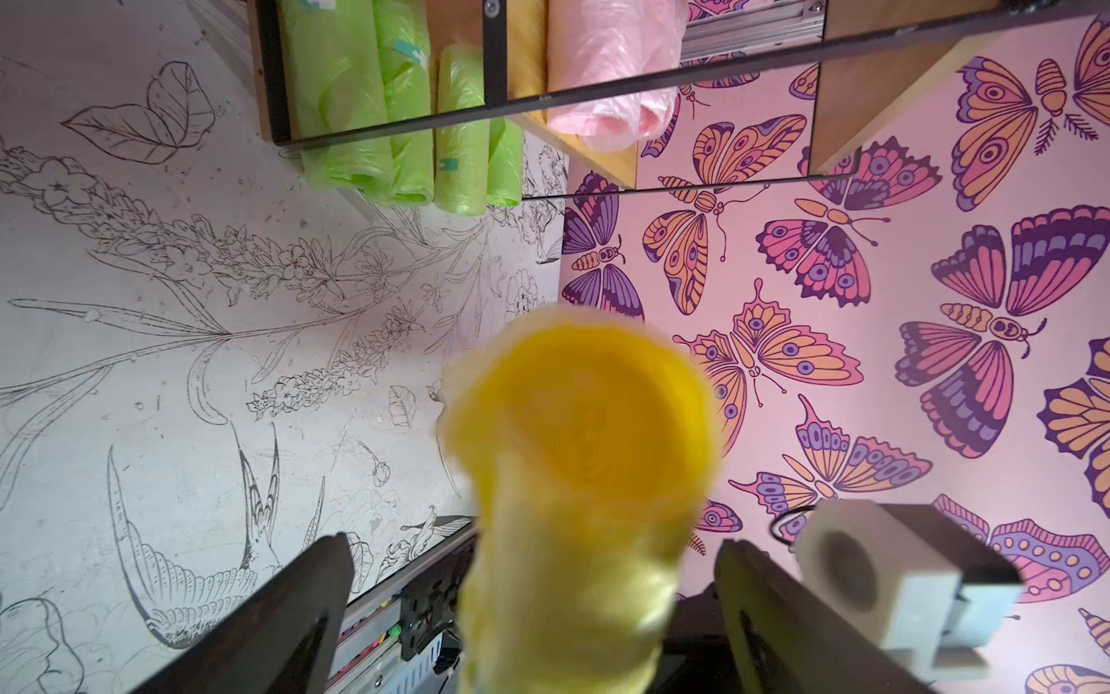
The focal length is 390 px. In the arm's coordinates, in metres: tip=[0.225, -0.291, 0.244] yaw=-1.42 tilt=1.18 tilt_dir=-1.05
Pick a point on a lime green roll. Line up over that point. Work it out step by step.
Lime green roll: pixel (510, 143)
Spot straight below the gripper: (98, 424)
Error right in the picture ≈ 0.314 m
Error up in the picture ≈ 0.206 m
Picture right, in the arm's axes = (cos(yaw), sin(yaw)) = (cos(-1.42), sin(-1.42)) = (0.150, -0.989)
Picture up, in the arm's axes = (-sin(yaw), cos(yaw)) = (0.989, 0.150)
Move = error right × picture right + error up × picture up = 0.314 × (0.150, -0.989) + 0.206 × (0.989, 0.150) = (0.251, -0.280) m
Goal = tip + move = (0.225, -0.291) + (0.251, -0.280) = (0.476, -0.571) m
Distance to move = √(0.251² + (-0.280)²) = 0.376 m
Lined up to begin with (within 0.02 m)? 0.376 ≥ 0.02, so no
